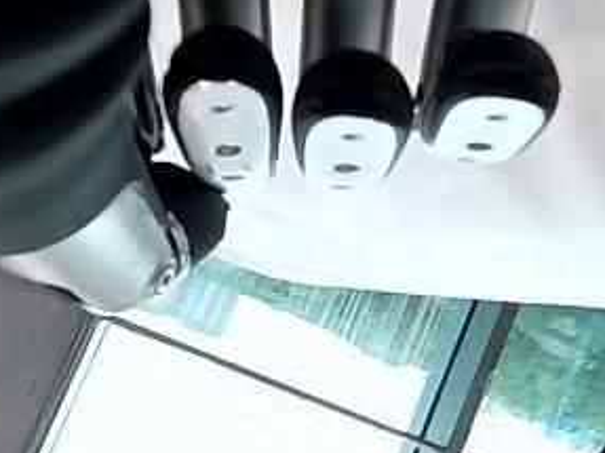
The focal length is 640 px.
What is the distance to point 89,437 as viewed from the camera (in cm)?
192.7

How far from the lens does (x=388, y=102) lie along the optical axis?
0.10 m

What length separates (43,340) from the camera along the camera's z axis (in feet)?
5.86

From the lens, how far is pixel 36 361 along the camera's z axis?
178.4 cm

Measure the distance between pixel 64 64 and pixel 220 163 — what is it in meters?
0.05

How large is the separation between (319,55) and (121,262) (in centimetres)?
5.1

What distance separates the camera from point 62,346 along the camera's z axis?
5.940 feet

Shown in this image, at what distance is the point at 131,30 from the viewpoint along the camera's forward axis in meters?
0.07

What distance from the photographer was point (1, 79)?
63mm

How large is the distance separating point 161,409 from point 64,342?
390 mm

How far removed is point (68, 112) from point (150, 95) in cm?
2.5

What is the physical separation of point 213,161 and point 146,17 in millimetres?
38

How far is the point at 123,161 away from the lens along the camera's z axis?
0.305ft

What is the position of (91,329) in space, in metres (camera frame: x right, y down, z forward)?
(-0.616, 0.303, 1.833)

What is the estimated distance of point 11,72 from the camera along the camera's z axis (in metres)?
0.06

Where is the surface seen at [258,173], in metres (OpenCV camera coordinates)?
(-0.008, -0.009, 0.114)

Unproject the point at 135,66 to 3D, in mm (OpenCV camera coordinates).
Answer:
(-20, -19, 77)
